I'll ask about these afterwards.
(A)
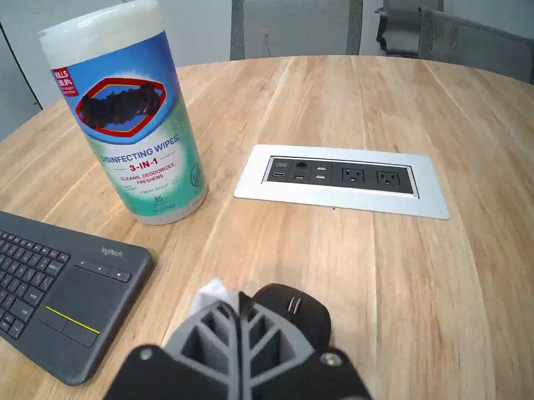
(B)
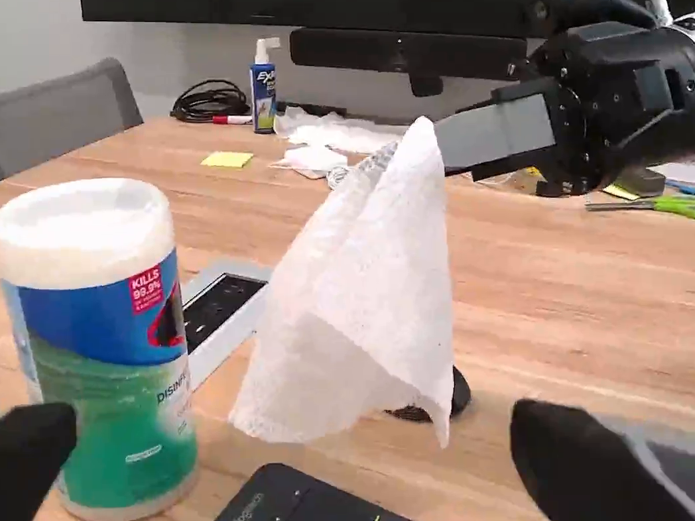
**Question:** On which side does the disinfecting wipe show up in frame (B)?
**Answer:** Left.

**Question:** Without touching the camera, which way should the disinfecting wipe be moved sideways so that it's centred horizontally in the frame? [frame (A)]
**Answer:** Right.

